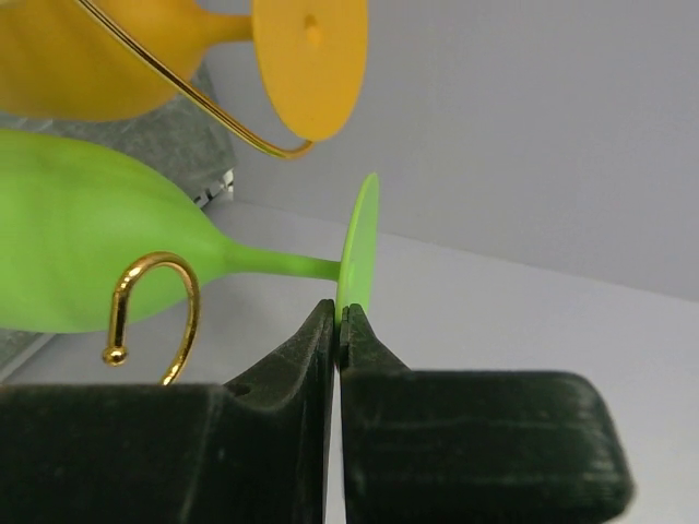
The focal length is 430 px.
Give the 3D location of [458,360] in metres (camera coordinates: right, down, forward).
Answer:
(0.095, 0.096, 0.405)

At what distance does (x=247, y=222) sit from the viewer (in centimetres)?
60.2

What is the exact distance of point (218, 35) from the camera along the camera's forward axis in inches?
6.47

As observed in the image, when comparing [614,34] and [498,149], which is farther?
[498,149]

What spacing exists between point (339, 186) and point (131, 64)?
0.382 metres

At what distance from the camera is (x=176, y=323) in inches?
18.70

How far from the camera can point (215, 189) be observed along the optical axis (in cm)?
61.5

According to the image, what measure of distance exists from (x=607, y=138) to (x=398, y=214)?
0.235 m

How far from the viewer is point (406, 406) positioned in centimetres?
3.3

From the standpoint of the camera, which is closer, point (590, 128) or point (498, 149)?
point (590, 128)

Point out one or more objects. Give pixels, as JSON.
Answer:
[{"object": "gold hook", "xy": [193, 309]}, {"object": "green wine glass", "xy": [97, 257]}]

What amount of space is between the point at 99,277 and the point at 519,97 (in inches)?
14.46

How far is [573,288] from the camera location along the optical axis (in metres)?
0.451

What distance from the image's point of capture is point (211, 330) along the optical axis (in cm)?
46.5

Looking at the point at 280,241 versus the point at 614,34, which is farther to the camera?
the point at 280,241

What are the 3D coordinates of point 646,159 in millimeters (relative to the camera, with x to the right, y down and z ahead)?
(251, -86, 370)

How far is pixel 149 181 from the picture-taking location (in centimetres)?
16.7

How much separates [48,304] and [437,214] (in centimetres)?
40.9
